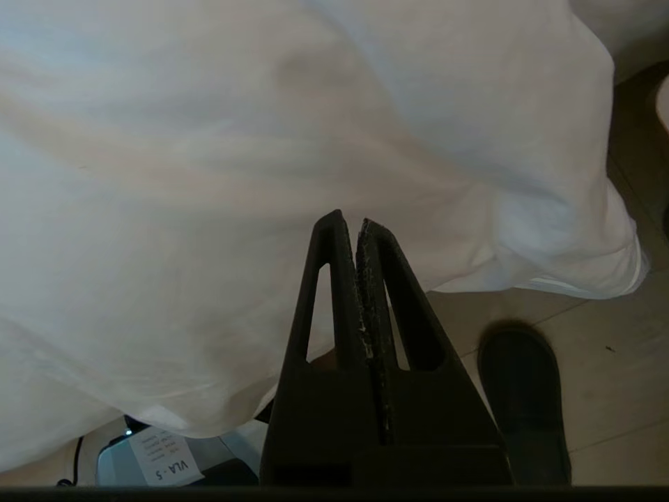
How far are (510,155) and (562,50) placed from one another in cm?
4.9

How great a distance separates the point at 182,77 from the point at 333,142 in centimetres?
6.6

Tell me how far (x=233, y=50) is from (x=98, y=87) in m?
0.059

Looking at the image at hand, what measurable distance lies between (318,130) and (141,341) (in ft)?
0.509

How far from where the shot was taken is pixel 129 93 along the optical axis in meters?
0.179

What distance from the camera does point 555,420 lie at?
724 mm

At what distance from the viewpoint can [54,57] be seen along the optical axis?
180mm

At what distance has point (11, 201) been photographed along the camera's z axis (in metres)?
0.210

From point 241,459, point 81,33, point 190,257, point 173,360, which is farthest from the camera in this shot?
point 241,459

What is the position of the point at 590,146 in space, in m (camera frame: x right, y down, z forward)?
(0.123, -0.050, 0.219)

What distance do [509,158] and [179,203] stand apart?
158mm

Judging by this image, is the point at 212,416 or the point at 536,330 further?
the point at 536,330

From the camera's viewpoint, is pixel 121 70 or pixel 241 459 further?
pixel 241 459

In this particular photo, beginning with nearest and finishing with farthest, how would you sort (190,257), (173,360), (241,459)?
(190,257) < (173,360) < (241,459)

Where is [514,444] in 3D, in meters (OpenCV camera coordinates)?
(0.284, 0.306, 0.712)

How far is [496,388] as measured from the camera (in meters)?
0.742

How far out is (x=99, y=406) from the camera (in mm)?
351

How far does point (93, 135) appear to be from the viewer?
0.617 ft

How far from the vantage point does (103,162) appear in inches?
7.56

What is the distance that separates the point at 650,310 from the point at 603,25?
613 millimetres

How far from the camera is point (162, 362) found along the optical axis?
26.1cm

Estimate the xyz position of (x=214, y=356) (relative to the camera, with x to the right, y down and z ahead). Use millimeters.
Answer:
(-71, 62, 261)
